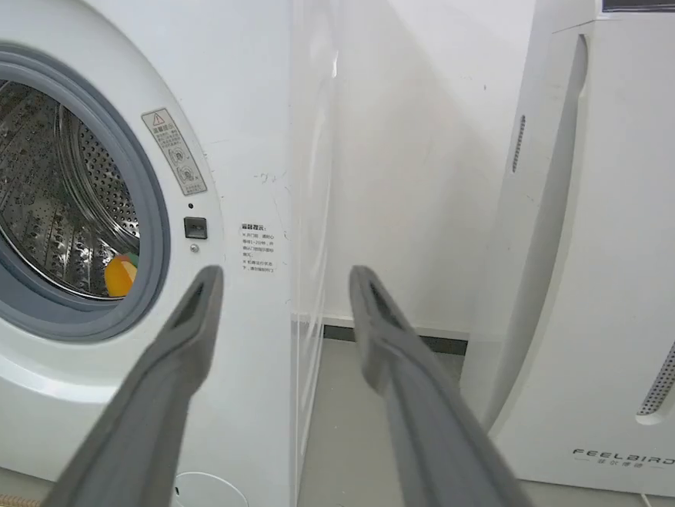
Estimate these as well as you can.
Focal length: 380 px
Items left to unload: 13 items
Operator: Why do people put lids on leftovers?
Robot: Lids help keep leftovers fresh and stop them from drying out.
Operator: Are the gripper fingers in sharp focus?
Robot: No, the gripper fingers look blurry.
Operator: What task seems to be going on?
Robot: Loading or unloading a washing machine
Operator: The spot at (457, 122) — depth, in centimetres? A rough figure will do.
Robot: 78 cm.
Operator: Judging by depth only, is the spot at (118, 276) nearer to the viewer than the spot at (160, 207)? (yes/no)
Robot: No.
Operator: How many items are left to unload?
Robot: 13 items
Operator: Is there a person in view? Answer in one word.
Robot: No
